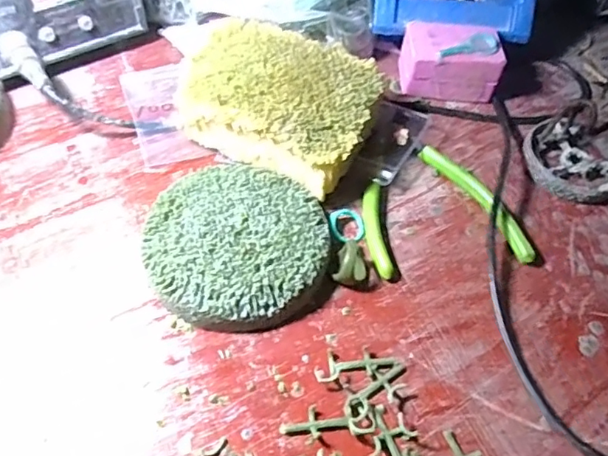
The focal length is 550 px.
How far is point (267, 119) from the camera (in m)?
0.34
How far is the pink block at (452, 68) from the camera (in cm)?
41.3
